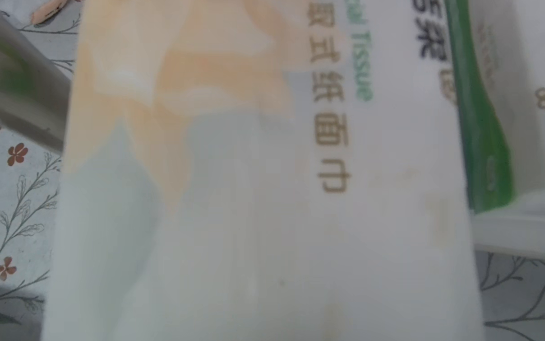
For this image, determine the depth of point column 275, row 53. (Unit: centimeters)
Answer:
6.2cm
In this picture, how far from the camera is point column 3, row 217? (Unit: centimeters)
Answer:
22.0cm
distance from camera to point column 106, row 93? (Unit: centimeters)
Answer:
6.0cm
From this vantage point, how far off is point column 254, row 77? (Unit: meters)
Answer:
0.061m
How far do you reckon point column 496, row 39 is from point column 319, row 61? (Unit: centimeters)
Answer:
12.6cm
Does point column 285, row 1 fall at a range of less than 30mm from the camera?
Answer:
no
